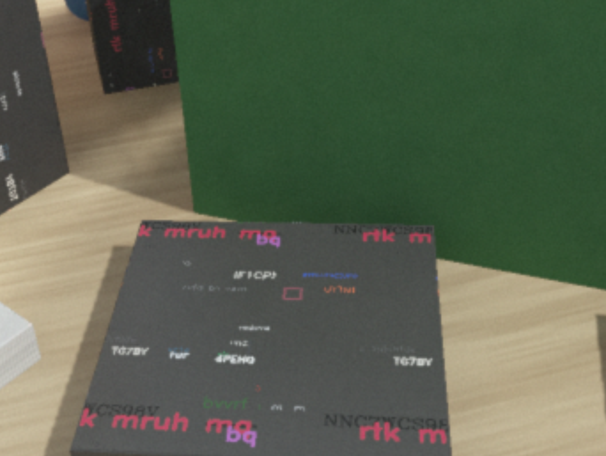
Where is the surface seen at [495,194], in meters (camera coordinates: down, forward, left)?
(-0.016, 0.458, -0.087)

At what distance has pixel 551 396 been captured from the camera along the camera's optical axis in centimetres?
42.2

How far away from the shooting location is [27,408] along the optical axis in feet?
1.379

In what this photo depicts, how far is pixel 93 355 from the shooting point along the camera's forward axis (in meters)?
0.444

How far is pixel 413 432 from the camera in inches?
14.86

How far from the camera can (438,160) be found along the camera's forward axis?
456mm

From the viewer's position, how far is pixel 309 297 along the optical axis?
436 millimetres

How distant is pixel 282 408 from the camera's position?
38.7cm

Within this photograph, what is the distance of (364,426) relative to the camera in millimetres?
380

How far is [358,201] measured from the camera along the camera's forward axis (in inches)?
19.09
